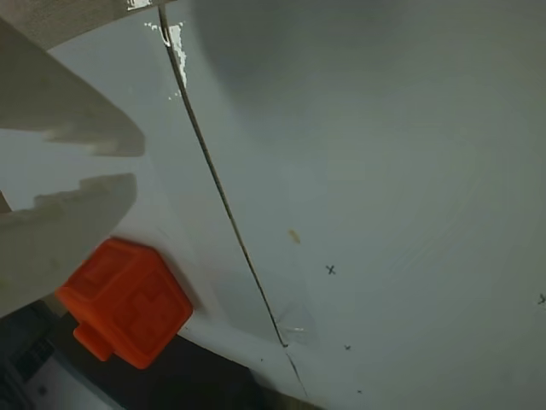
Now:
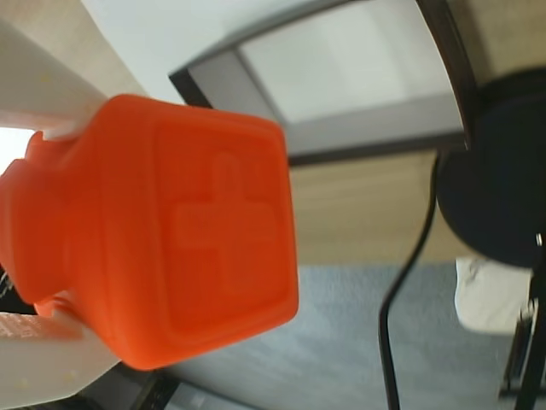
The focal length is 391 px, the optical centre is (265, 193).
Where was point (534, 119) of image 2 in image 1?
out of view
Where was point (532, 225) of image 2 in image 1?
out of view
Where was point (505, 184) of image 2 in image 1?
out of view
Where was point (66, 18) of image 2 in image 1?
out of view
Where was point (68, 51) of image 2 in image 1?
out of view
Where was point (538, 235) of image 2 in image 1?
out of view
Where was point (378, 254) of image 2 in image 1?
out of view
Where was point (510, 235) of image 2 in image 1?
out of view
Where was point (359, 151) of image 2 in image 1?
out of view
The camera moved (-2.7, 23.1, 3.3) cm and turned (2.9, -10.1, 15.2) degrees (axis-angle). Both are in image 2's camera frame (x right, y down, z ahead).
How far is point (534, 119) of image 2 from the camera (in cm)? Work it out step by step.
Match in image 1: out of view, so can't triangulate
Depth by eye: about 16.0 cm
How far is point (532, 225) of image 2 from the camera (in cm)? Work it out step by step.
Match in image 1: out of view, so can't triangulate
Depth by eye: about 20.8 cm
